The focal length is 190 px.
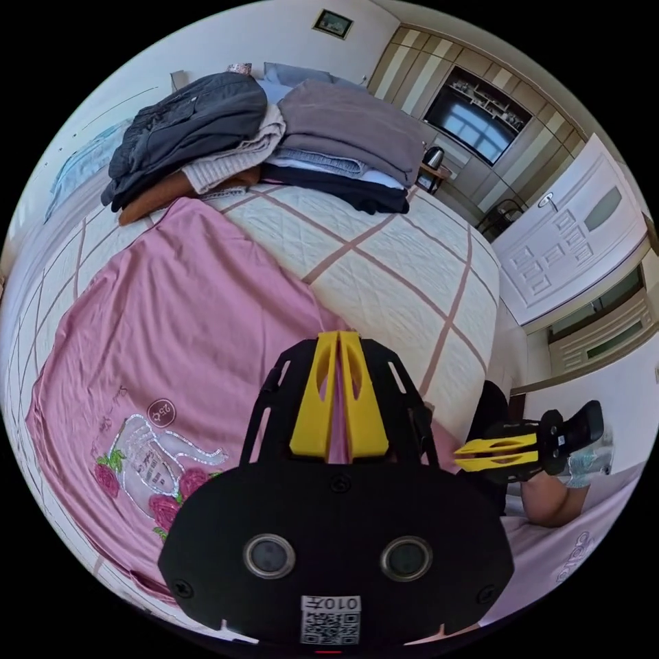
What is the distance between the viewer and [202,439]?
0.146 meters

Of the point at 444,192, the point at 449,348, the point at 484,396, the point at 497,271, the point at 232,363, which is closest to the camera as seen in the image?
the point at 232,363

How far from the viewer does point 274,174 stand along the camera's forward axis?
0.307m

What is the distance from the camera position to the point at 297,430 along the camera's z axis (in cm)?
6.7

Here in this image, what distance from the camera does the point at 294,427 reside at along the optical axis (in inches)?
2.67

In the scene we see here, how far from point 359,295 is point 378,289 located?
36 mm

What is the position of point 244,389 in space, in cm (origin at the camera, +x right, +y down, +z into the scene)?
(-8.7, 5.4, 17.6)

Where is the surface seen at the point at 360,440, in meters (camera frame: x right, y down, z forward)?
(0.010, 0.038, 0.064)

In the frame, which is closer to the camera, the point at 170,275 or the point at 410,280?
the point at 170,275

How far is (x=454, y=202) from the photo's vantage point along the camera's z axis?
2.290 metres

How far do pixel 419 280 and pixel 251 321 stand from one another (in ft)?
0.900

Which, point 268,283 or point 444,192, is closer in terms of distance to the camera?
point 268,283

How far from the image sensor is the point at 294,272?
25.1 cm

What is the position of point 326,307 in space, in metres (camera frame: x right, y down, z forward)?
(-0.007, -0.035, 0.240)

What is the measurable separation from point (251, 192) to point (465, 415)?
1.842 ft

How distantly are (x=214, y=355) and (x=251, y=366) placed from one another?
0.141 feet

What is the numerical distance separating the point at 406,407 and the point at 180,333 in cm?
23.0

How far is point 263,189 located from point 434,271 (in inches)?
15.05

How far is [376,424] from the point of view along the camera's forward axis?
0.225 feet

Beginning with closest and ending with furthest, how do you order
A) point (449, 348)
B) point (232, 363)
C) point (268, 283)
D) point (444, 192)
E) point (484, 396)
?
point (232, 363), point (268, 283), point (449, 348), point (484, 396), point (444, 192)

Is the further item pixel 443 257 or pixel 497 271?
pixel 497 271

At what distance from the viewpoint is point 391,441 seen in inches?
2.45

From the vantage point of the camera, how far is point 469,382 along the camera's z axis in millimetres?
268
